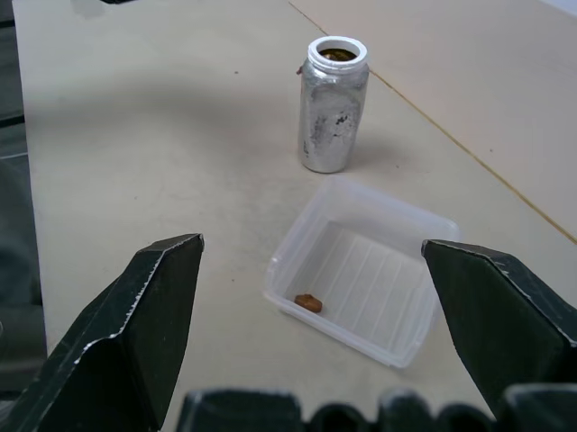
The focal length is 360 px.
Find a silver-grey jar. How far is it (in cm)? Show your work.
Position in the image: (334, 90)
Opposite edges: (331, 172), (335, 37)
Size in the image = sqrt((335 - 331)^2 + (172 - 37)^2) = 135 px
Real size ≈ 11.1 cm
Depth = focal length * real size / size in the image = 360 * 11.1 / 135 = 29.6 cm
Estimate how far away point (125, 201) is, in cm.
30.6
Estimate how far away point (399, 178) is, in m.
0.33
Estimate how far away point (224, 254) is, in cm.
27.5
